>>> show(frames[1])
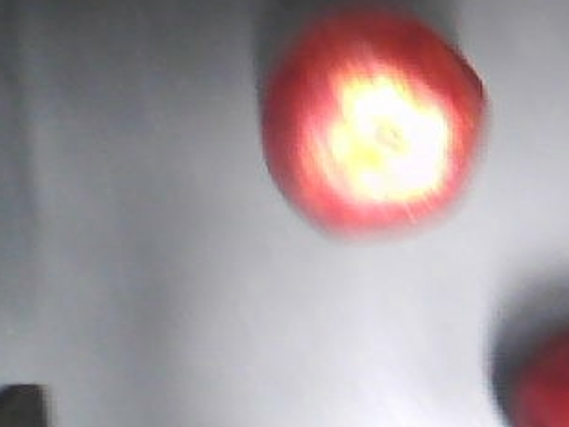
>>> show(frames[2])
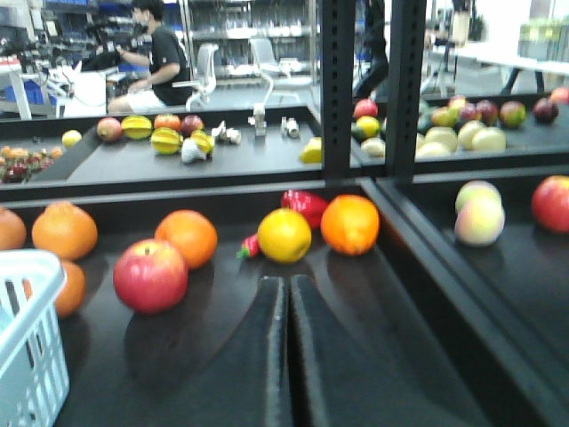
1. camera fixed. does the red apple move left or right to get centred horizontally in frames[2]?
Right
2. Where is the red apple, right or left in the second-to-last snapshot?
Right
